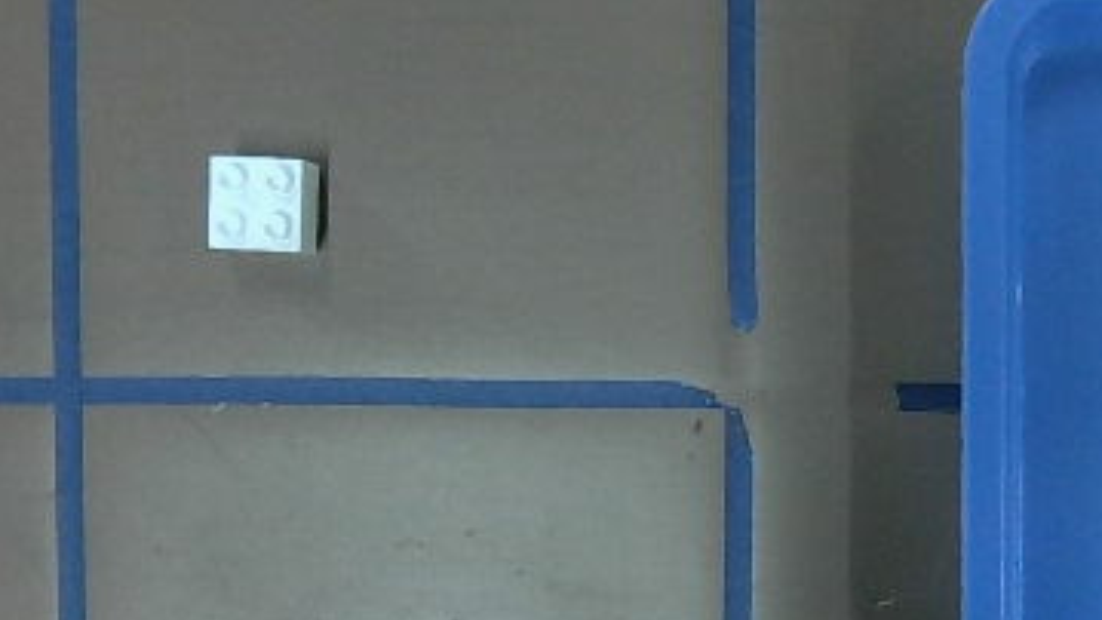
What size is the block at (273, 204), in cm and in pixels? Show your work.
True size ≈ 3.6 cm
Opposite edges: (211, 202), (318, 207)
Size in the image = sqrt((318 - 211)^2 + (207 - 202)^2) = 107 px
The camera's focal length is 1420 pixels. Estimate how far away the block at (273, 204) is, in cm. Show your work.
Distance from the camera = focal length * true size / size in the image = 1420 * 3.6 / 107 = 47.8 cm
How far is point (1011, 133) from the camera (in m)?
0.497
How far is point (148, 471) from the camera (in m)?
0.514
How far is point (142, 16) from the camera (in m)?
0.505
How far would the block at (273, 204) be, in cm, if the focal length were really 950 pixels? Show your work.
Distance from the camera = focal length * true size / size in the image = 950 * 3.6 / 107 = 32.0 cm
